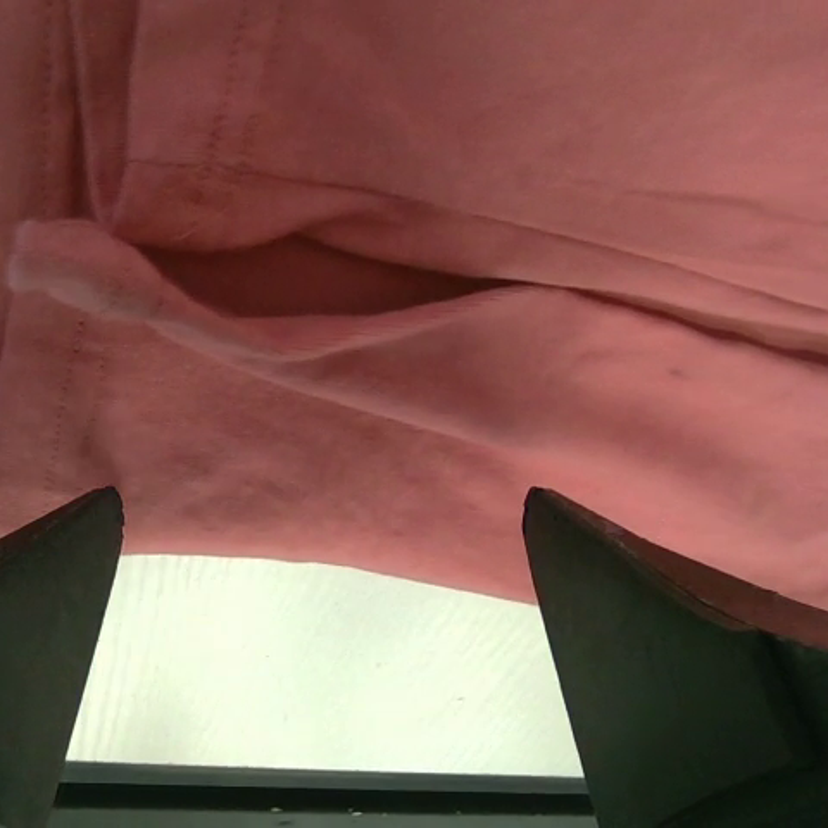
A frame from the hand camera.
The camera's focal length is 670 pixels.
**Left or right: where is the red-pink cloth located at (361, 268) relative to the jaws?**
right

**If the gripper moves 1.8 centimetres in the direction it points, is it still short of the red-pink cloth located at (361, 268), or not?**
yep

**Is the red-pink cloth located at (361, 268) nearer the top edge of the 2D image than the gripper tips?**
yep

